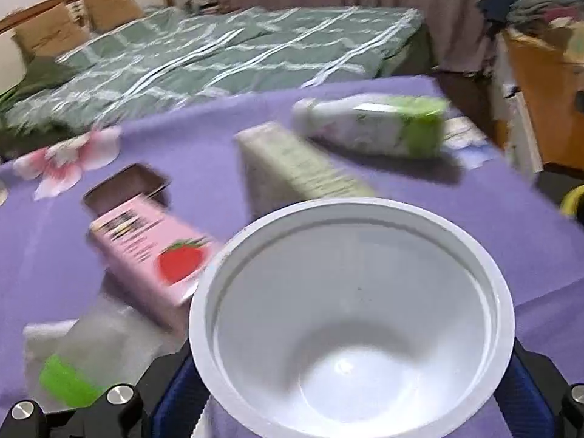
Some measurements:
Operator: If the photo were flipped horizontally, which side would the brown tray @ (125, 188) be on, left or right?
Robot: right
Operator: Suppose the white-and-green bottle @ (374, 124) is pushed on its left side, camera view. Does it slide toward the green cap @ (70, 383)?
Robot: no
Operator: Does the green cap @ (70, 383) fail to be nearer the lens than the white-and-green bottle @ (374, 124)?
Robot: no
